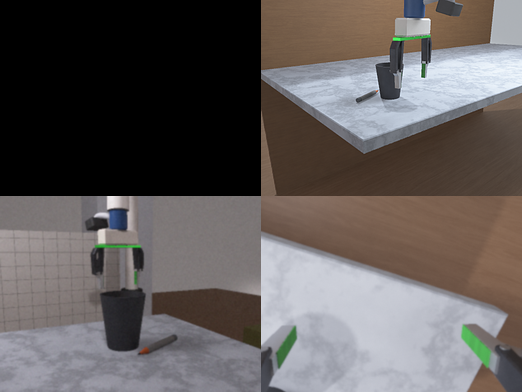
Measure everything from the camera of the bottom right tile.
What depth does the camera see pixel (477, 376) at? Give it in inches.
45.0 in
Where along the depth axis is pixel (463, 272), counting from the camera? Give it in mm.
979 mm
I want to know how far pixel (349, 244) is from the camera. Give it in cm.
88.6 cm
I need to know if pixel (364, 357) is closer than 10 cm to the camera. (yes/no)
No
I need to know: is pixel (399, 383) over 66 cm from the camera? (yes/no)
No
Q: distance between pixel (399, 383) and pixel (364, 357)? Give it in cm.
5.1 cm
